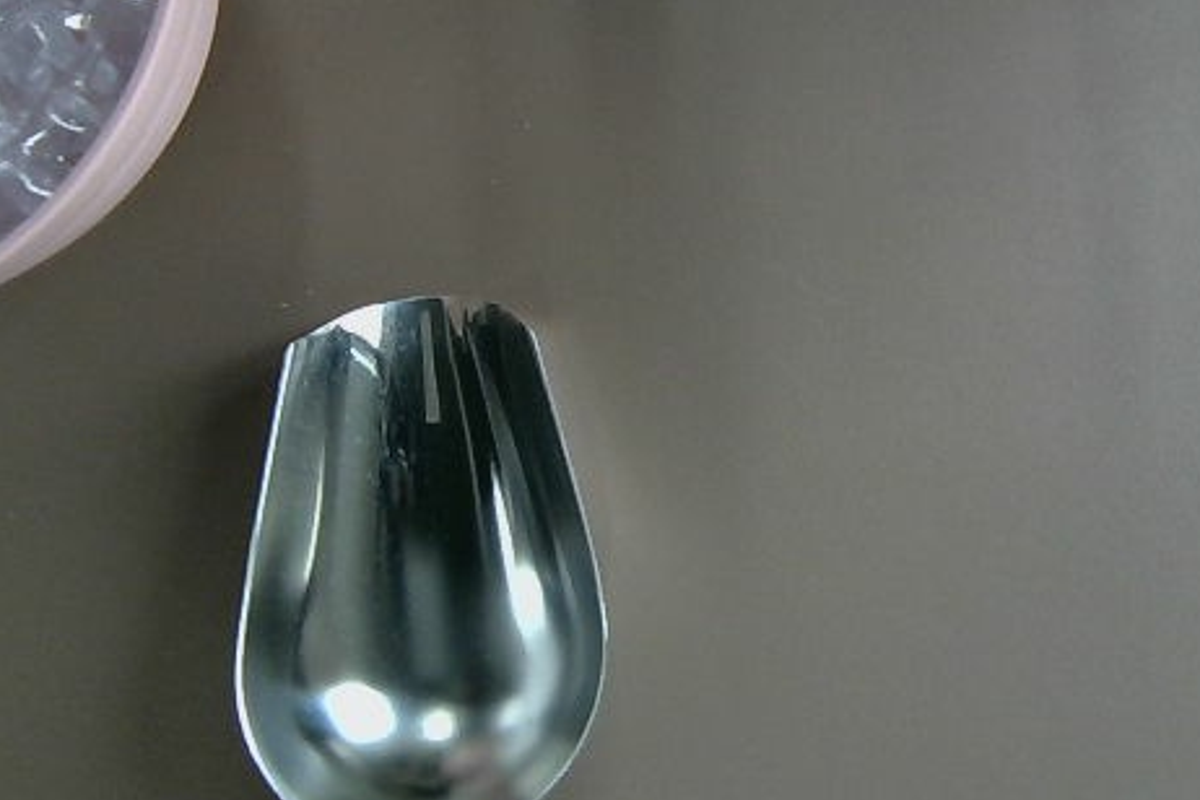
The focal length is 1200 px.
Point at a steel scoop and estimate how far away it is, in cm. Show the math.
Pixel: (424, 624)
Endpoints: (248, 584), (603, 635)
Span in pixels = √((603 - 248)² + (635 - 584)²) = 359 px
True span ≈ 9.6 cm
Depth = focal length · true span / span in pixels = 1200 · 9.6 / 359 = 32.1 cm
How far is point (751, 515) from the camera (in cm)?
35.8
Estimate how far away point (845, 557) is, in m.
0.36
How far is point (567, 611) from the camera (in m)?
0.33
